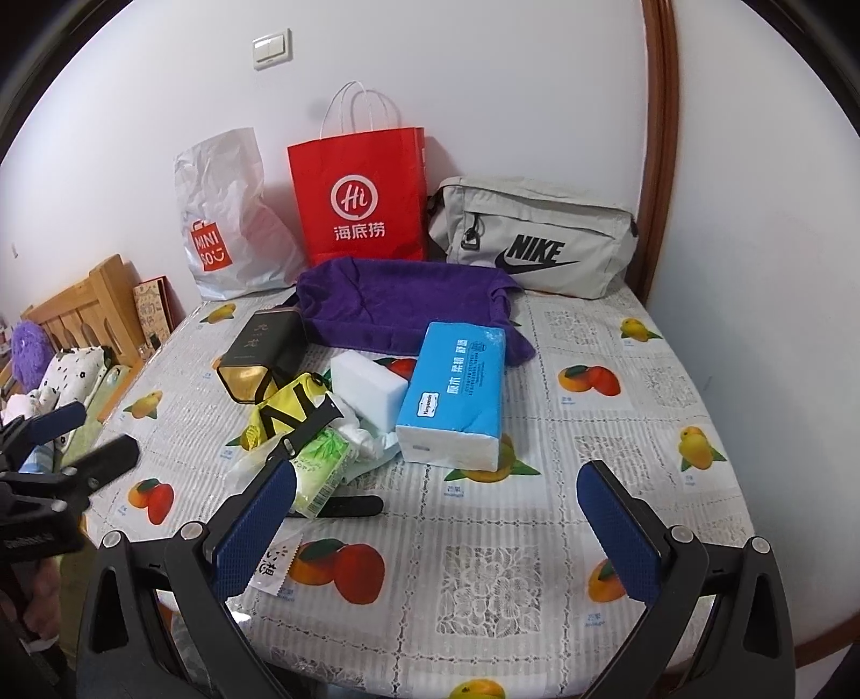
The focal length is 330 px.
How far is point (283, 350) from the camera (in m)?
0.361
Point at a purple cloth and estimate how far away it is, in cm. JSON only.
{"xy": [356, 304], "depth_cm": 49.7}
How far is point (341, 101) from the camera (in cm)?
47.7
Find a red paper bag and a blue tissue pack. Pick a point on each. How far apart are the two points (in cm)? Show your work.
Red paper bag: at (359, 185), depth ≈ 49.3 cm
Blue tissue pack: at (449, 421), depth ≈ 26.9 cm
Gap in the image plane ≈ 38.0 cm
Depth gap = 49.3 - 26.9 = 22.4 cm
Straight-line distance = √(gap in the image plane² + depth gap²) = √(38.0² + 22.4²) = 44.1 cm
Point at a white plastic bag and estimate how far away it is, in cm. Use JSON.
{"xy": [240, 251], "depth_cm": 48.5}
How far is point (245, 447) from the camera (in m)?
0.311
